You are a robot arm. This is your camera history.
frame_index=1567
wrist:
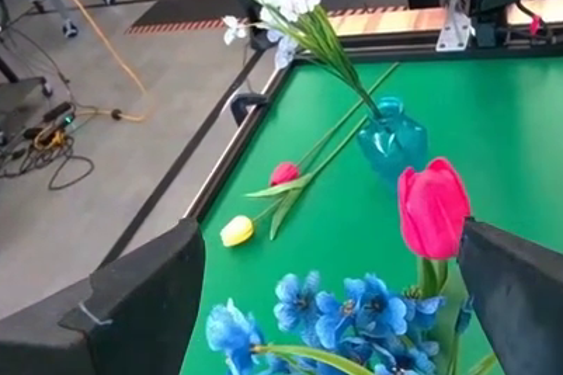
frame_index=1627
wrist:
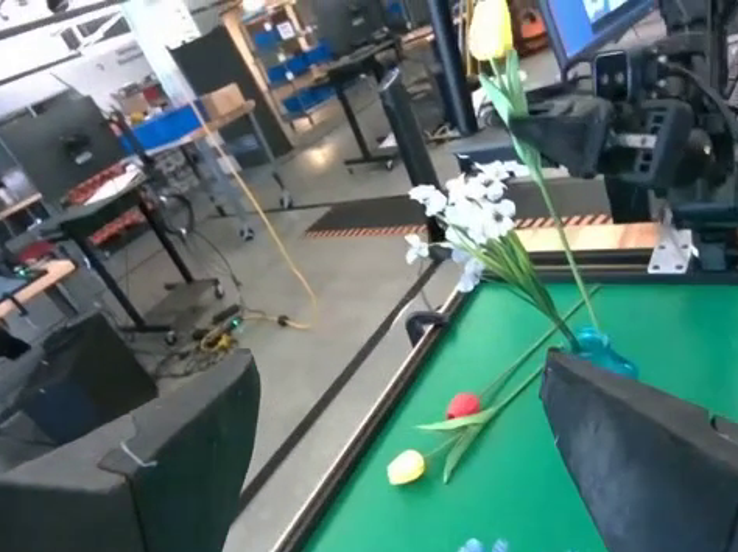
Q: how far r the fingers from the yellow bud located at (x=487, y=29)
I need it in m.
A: 0.365 m
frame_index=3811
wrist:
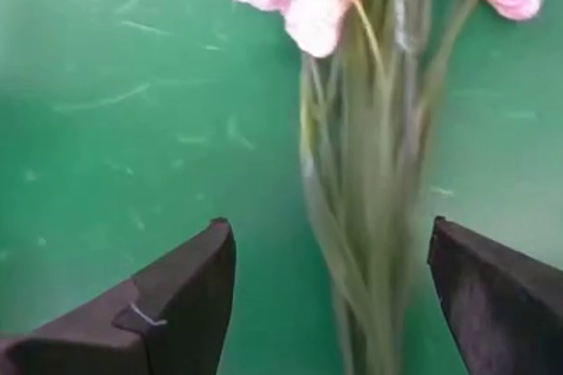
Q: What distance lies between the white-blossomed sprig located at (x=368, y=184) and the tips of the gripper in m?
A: 0.031 m
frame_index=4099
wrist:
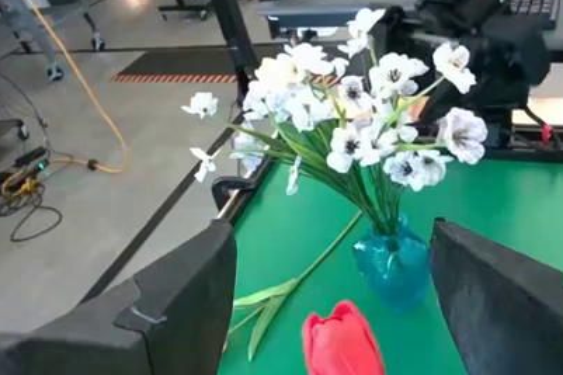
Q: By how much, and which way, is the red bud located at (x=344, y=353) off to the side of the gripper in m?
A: right 0.010 m
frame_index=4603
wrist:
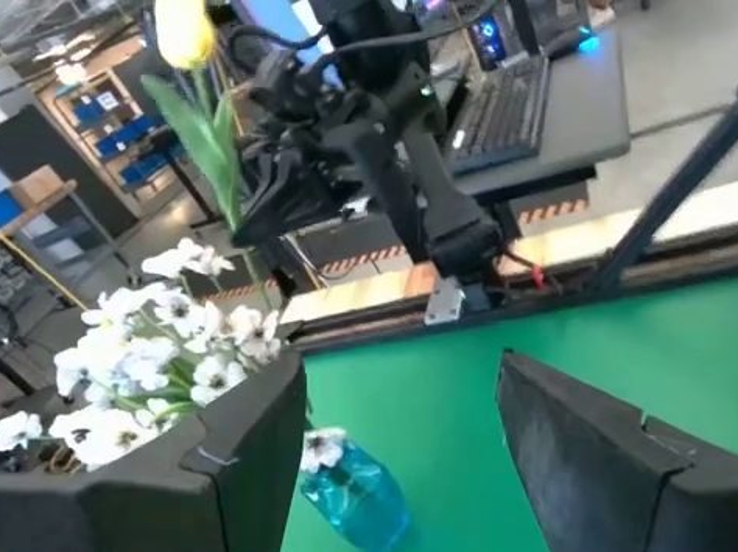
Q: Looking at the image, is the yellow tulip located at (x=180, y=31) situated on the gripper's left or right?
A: left
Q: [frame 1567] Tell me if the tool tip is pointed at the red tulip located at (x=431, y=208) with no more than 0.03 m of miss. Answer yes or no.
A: no
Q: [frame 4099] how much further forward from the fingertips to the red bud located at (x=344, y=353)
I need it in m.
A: 0.047 m
